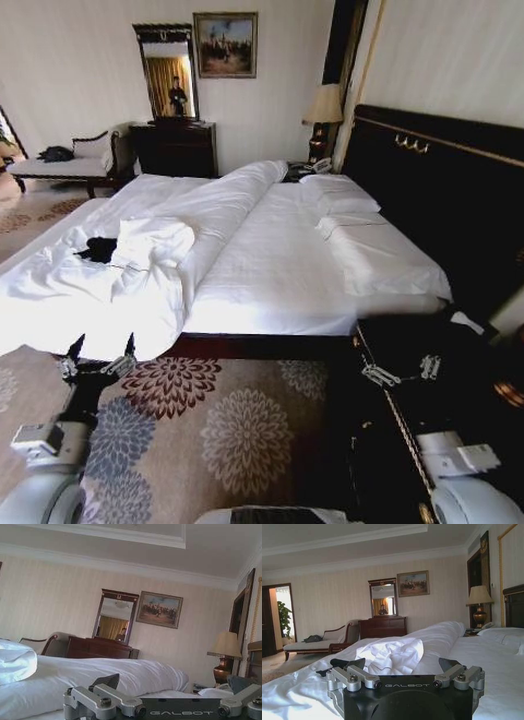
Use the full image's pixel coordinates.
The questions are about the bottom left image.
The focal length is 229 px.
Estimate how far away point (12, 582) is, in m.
4.660
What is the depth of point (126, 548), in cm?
381.4
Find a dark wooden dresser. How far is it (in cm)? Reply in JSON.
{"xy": [102, 649], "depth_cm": 382.3}
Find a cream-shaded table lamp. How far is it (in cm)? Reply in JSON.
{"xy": [224, 654], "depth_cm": 269.9}
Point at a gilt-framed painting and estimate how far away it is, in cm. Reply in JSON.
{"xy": [158, 608], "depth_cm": 429.8}
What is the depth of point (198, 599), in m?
4.256
